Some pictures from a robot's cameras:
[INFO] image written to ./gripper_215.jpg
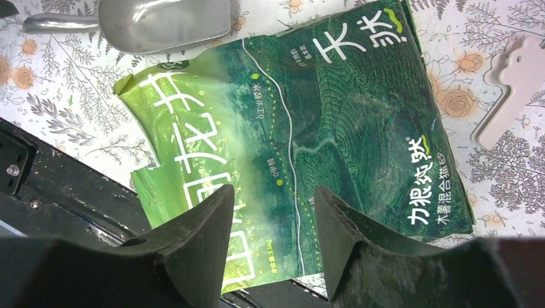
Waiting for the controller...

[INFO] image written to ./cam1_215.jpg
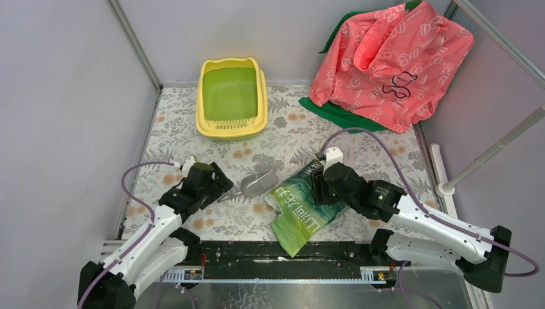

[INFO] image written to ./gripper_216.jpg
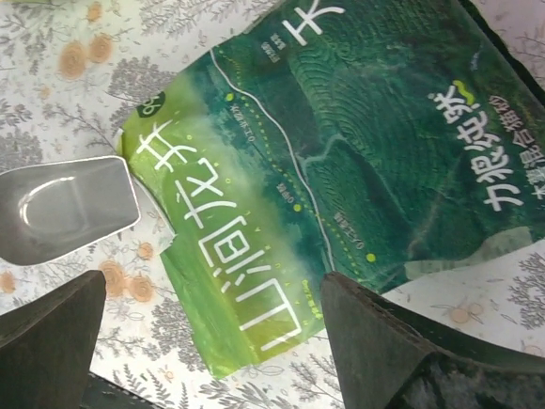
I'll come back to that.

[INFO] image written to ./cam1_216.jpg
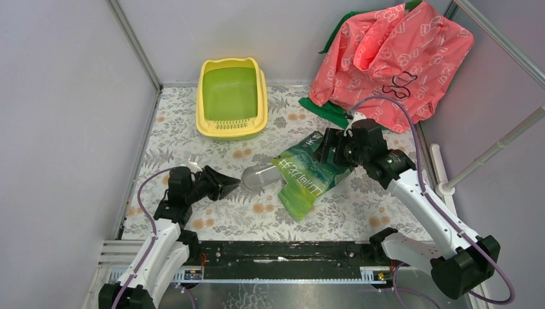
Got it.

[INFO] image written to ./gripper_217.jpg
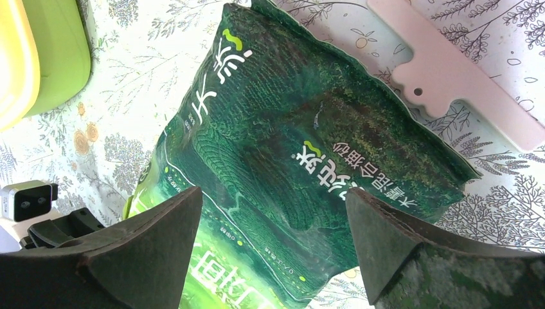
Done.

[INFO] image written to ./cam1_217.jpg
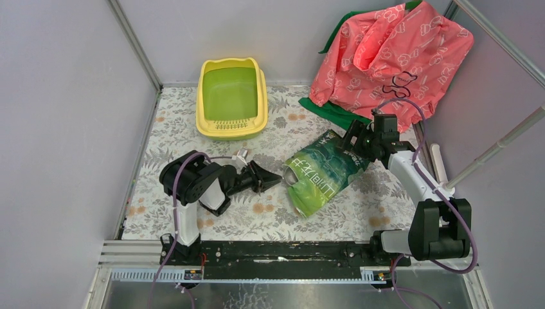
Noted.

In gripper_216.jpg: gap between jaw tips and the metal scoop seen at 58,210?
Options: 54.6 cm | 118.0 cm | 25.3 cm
25.3 cm
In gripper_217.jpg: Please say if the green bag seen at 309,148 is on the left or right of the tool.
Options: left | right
right
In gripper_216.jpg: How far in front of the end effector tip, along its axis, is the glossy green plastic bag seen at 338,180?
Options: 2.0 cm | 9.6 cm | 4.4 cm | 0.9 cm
9.6 cm
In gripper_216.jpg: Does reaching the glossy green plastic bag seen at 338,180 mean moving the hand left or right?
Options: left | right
right
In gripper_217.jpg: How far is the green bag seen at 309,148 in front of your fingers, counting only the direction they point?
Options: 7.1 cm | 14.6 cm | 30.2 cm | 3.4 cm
3.4 cm
